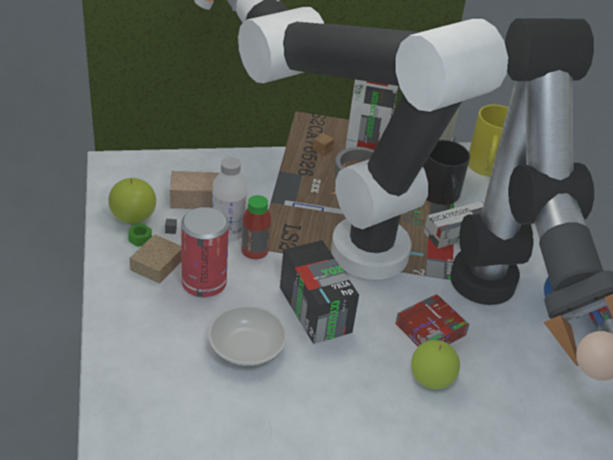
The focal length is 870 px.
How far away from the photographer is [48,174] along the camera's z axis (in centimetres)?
277.2

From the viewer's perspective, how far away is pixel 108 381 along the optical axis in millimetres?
1137

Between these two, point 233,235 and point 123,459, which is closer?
point 123,459

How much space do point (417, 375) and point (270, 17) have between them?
54.8cm

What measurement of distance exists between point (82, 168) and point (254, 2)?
1631 millimetres

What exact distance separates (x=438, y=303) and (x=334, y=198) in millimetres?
297

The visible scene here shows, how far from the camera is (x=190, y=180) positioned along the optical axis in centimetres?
140.7

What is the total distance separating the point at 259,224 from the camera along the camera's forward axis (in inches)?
50.83

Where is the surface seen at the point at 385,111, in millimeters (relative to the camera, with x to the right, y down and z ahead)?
(136, -203, 1492)

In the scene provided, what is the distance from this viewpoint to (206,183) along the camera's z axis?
1404 mm

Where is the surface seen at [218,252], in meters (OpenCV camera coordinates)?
(-0.122, 0.031, 1.212)

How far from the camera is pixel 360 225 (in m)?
1.266

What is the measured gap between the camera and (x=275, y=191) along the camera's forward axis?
57.75 inches

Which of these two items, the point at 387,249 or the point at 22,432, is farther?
the point at 22,432

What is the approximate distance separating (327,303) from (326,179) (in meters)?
0.384

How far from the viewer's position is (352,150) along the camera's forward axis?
5.039 ft

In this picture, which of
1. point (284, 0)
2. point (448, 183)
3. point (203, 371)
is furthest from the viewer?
point (284, 0)
